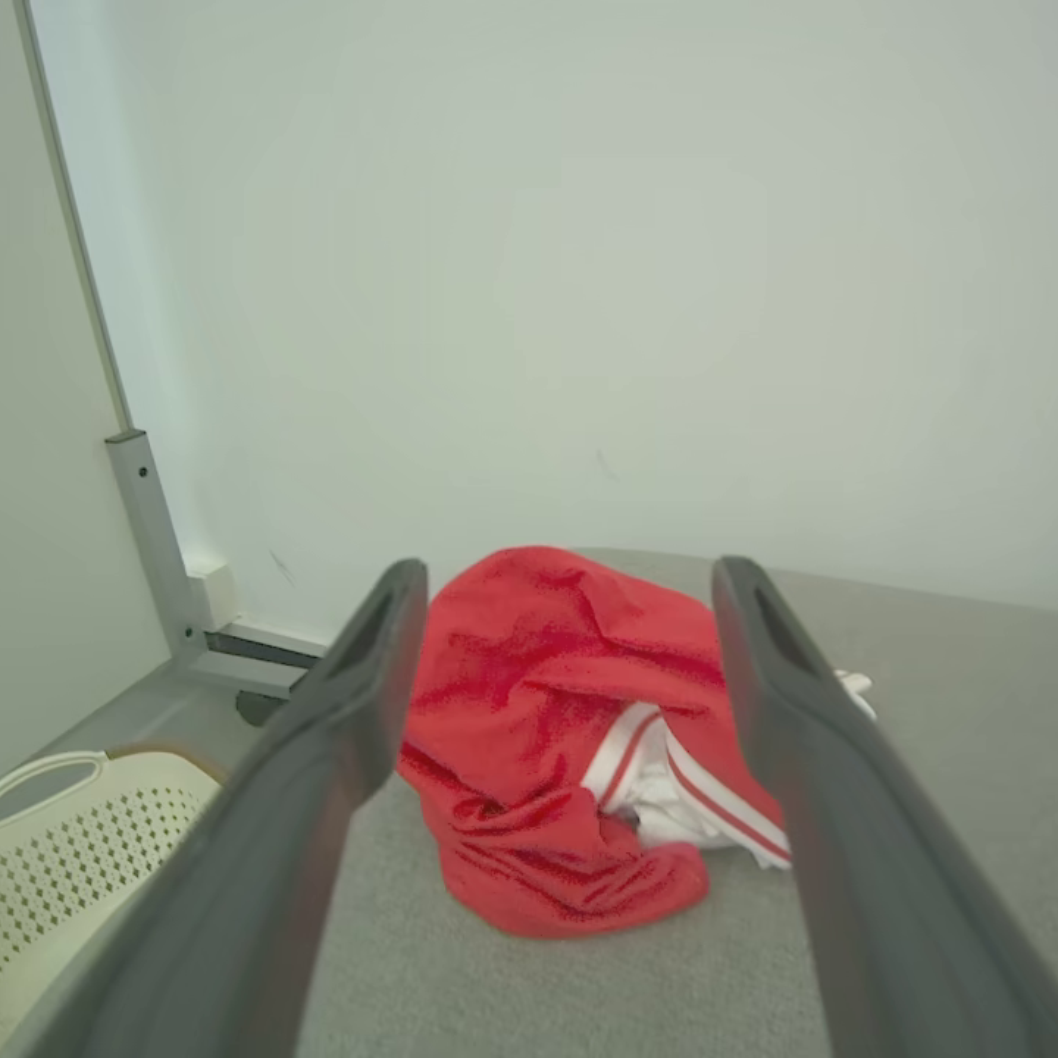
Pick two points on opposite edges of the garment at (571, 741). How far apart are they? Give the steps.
True size: about 16.1 cm
Edges: (504, 550), (636, 926)
Size in pixels = sqrt((636 - 504)^2 + (926 - 550)^2) = 398 px
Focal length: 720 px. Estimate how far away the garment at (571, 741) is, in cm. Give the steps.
Depth = focal length * true size / size in pixels = 720 * 16.1 / 398 = 29.1 cm
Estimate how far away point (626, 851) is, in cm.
26.6
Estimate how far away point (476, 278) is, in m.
0.694
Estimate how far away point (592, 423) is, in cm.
70.6
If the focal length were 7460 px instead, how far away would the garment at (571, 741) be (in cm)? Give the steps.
Depth = focal length * true size / size in pixels = 7460 * 16.1 / 398 = 301.8 cm
